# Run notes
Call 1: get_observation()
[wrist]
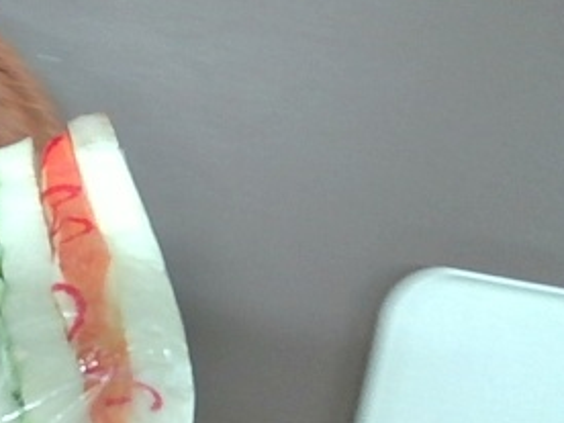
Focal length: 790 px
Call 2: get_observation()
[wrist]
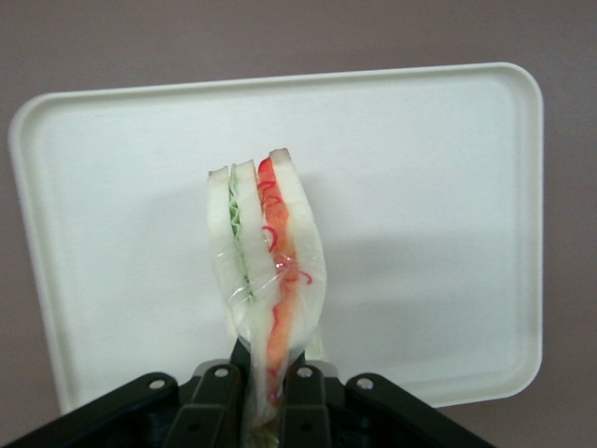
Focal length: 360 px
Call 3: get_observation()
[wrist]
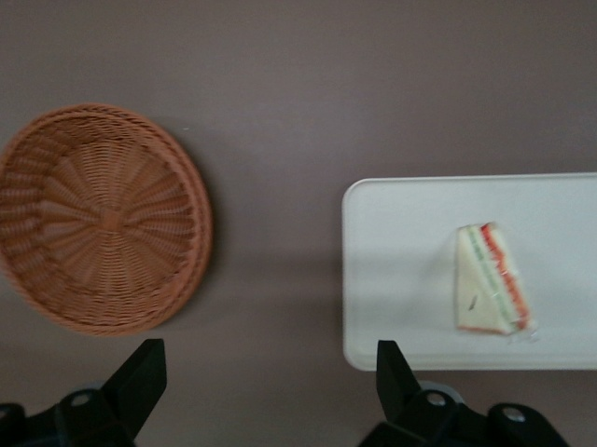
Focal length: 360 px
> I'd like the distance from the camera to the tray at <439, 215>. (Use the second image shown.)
roughly 28.4 cm
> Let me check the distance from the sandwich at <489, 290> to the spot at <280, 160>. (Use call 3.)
roughly 32.2 cm
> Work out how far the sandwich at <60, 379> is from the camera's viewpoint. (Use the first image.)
roughly 14.4 cm
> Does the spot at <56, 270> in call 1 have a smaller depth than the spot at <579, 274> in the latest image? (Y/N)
Y
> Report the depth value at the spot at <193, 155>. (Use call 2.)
roughly 26.3 cm
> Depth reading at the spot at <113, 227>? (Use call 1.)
roughly 17.0 cm
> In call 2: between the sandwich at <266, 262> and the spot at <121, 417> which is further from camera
the sandwich at <266, 262>
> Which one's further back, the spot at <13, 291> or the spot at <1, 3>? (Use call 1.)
the spot at <1, 3>
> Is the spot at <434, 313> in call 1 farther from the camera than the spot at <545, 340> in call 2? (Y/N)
Y
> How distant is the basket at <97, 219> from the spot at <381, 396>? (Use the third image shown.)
roughly 47.5 cm
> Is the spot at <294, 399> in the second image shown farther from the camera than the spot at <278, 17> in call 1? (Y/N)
N
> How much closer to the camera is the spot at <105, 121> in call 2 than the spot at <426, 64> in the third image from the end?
20.7 cm
